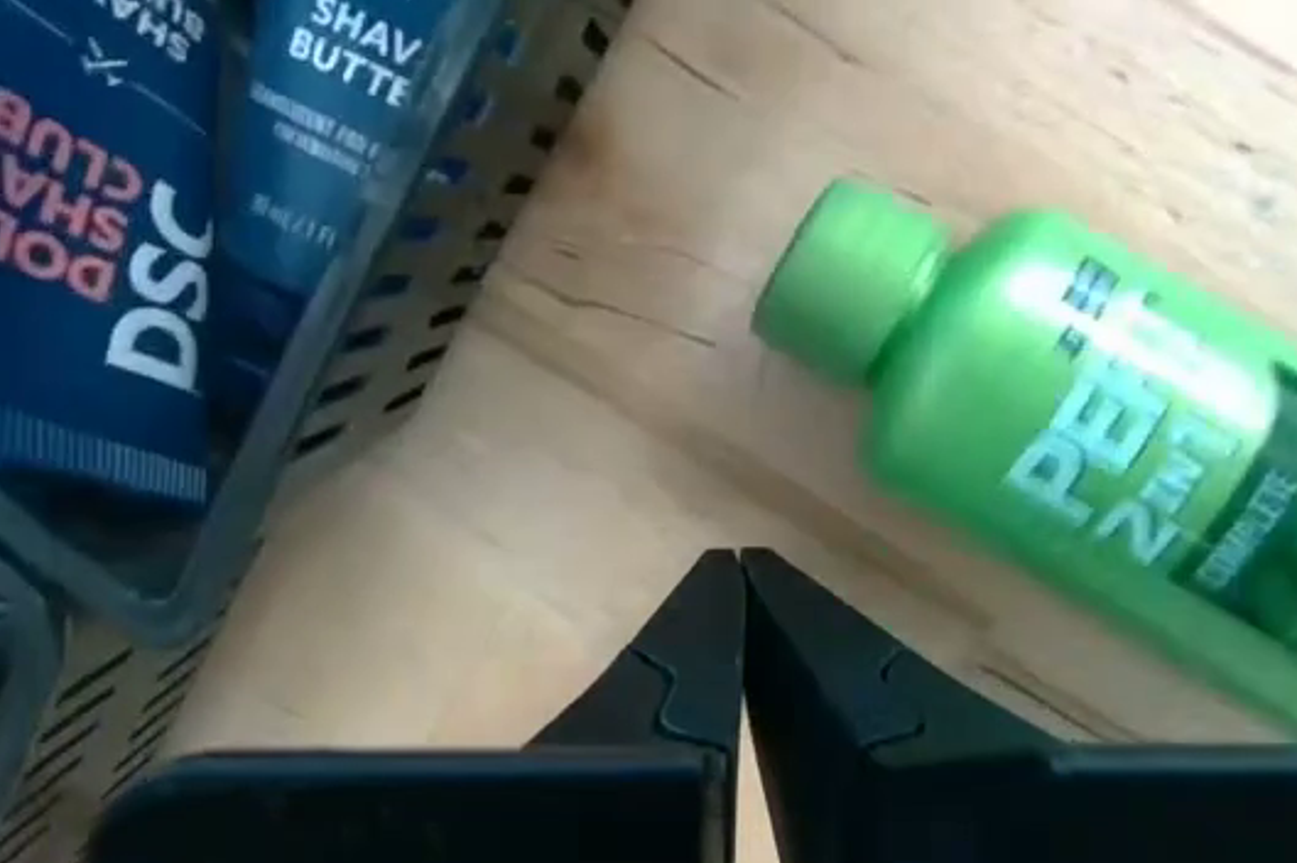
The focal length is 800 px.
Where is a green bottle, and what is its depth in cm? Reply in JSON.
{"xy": [1160, 454], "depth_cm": 8.7}
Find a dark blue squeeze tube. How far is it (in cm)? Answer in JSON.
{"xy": [45, 106], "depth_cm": 8.3}
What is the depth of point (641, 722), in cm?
6.1
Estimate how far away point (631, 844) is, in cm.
3.6
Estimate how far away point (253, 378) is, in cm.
10.0
